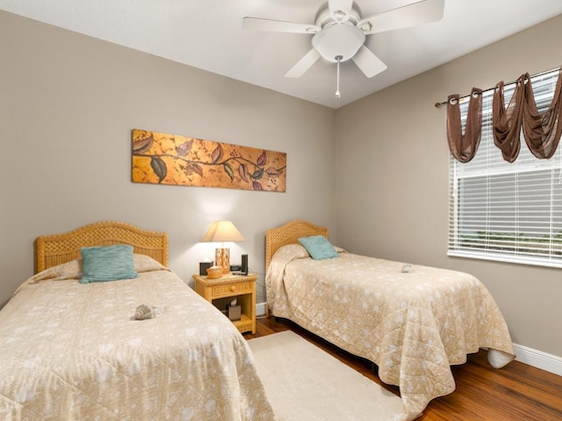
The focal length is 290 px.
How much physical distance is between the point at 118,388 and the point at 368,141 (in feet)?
11.6

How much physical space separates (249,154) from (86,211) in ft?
5.63

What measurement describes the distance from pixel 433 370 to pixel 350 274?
3.07 feet

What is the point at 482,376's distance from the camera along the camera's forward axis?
213 cm

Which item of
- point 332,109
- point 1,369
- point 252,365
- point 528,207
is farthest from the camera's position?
point 332,109

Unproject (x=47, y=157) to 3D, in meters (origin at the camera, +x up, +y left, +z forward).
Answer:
(0.44, 1.94, 2.50)

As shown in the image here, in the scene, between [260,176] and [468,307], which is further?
[260,176]

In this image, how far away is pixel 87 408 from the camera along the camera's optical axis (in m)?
1.06

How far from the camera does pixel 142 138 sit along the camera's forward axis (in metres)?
2.86

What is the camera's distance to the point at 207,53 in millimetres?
2874

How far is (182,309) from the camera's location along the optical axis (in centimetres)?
159

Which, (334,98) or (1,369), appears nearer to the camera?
(1,369)

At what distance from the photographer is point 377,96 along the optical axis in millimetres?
3629

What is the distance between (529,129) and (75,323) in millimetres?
3305

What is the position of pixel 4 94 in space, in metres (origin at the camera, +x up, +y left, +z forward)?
(0.91, 2.16, 2.37)

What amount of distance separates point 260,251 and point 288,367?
1.50 meters

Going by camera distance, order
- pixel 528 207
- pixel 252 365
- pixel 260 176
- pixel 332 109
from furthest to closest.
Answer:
1. pixel 332 109
2. pixel 260 176
3. pixel 528 207
4. pixel 252 365

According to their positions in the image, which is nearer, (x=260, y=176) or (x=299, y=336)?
(x=299, y=336)

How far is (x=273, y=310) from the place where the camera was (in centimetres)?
318

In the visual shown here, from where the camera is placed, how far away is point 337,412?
1747 millimetres

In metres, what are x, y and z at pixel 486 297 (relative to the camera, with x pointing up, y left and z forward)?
(-0.69, -1.63, 2.26)

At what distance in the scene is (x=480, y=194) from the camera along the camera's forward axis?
272cm

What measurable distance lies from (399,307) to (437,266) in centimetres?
135
